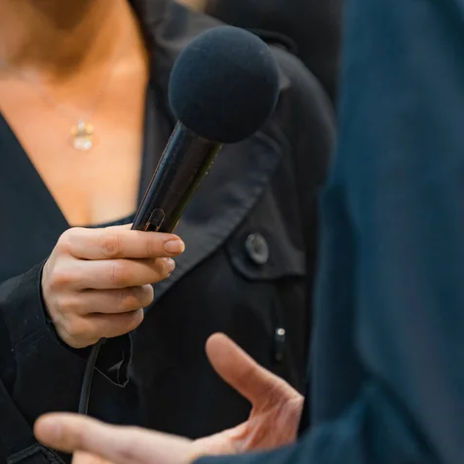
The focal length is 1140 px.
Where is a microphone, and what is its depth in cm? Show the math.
Position in the image: (208, 116)
Edges: (149, 229), (251, 34)
Span in the image = √((251 - 149)² + (229 - 34)²) = 220 px
Physical span ≈ 14.0 cm
Distance = focal length · physical span / span in the image = 1140 · 14.0 / 220 = 72.5 cm
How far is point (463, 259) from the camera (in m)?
0.570
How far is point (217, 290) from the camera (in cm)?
104.0
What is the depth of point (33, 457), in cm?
96.2
